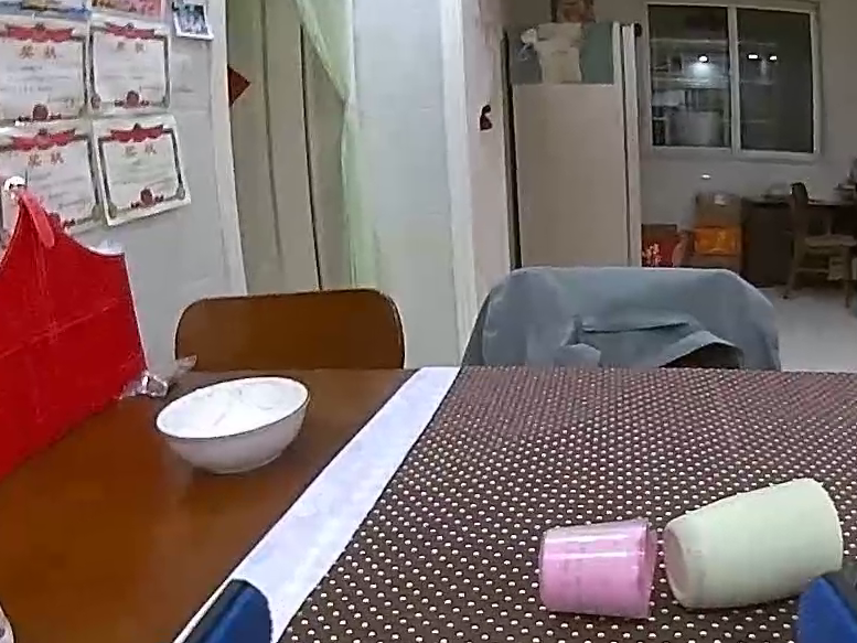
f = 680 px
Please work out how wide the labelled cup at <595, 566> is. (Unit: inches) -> 2.7 inches
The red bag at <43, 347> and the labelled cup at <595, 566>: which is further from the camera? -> The red bag
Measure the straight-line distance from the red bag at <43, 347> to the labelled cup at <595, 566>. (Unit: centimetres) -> 74.7 centimetres
